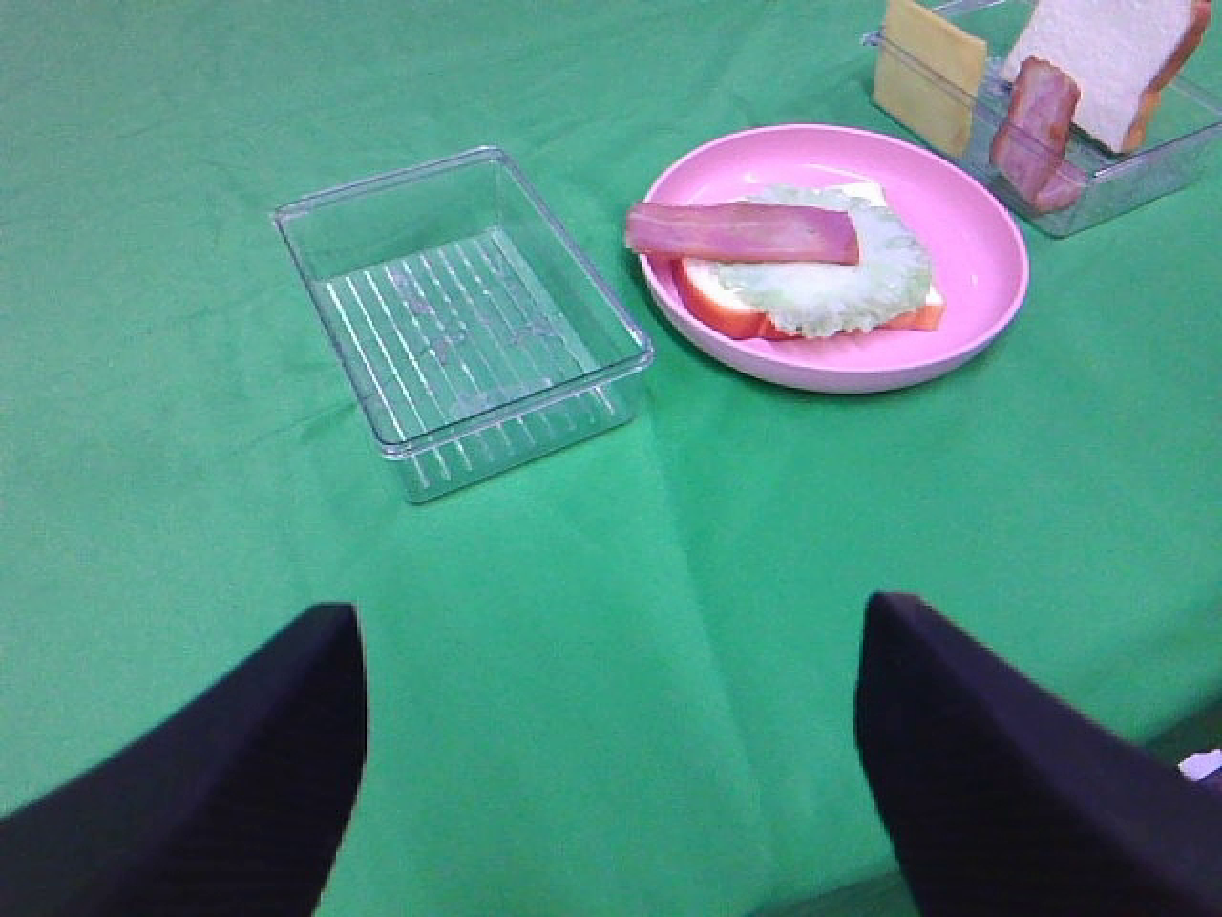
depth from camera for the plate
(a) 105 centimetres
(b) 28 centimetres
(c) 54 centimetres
(c) 54 centimetres
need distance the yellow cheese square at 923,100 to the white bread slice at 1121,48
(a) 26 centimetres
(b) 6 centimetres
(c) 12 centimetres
(c) 12 centimetres
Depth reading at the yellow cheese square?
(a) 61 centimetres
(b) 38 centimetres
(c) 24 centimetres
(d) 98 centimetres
(a) 61 centimetres
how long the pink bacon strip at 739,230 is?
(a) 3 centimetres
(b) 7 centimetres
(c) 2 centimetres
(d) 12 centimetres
(d) 12 centimetres
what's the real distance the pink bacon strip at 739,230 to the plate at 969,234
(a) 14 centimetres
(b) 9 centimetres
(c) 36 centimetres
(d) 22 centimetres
(a) 14 centimetres
